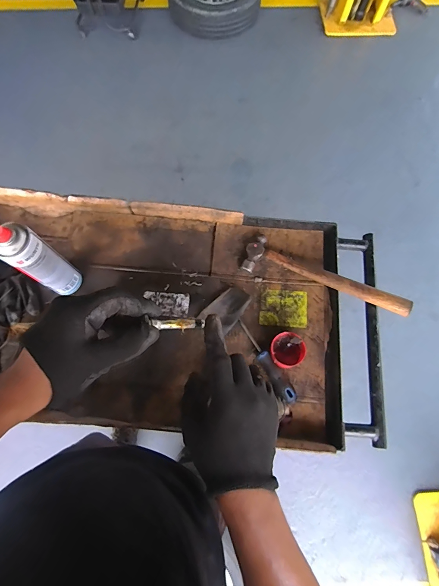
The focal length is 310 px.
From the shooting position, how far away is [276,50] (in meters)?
1.869

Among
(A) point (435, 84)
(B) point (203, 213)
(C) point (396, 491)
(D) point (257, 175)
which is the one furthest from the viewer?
(A) point (435, 84)

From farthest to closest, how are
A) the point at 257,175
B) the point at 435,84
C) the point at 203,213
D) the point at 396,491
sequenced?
the point at 435,84
the point at 257,175
the point at 396,491
the point at 203,213

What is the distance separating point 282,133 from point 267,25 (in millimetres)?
764

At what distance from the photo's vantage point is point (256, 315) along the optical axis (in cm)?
66.0

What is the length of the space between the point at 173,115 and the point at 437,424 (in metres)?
2.093

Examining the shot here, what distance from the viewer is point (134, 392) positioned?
59.7 centimetres

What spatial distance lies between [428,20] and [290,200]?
60.75 inches

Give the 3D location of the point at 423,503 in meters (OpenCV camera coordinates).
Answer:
(0.818, 0.842, 1.230)

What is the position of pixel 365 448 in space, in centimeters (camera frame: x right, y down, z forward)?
(60.4, 64.2, 127.1)

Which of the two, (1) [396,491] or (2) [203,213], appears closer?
(2) [203,213]

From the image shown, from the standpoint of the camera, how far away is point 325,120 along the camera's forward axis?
180.8cm

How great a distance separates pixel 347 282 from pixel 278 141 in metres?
1.362

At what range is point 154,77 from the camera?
6.267 feet

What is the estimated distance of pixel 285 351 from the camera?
2.015 feet

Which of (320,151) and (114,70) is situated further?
(114,70)

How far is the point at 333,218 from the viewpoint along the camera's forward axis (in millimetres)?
1600

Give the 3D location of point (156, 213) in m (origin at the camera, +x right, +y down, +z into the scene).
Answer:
(-0.142, -0.179, 0.693)

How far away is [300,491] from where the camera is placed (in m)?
1.236

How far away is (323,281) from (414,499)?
1.193 meters

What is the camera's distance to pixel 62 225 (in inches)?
28.12

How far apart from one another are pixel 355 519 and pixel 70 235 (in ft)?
4.687

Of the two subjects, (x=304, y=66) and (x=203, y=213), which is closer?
(x=203, y=213)
